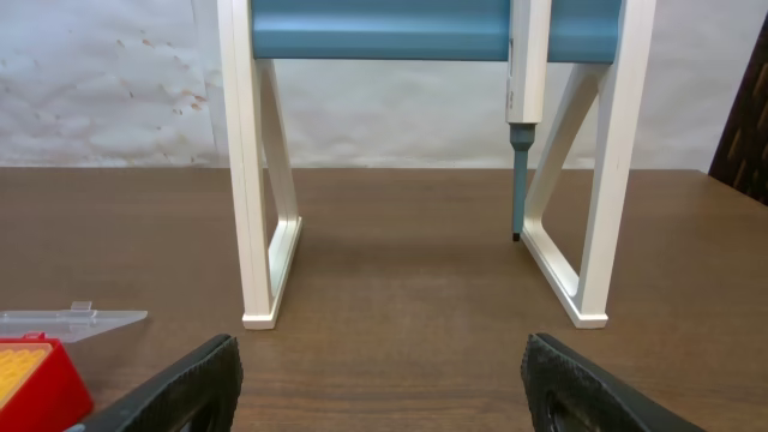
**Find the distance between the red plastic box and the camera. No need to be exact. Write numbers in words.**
Twenty-two centimetres

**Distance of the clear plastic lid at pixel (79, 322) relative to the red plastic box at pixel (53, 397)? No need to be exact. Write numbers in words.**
Thirteen centimetres

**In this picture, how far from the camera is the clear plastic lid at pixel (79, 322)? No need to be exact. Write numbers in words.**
Thirty-three centimetres

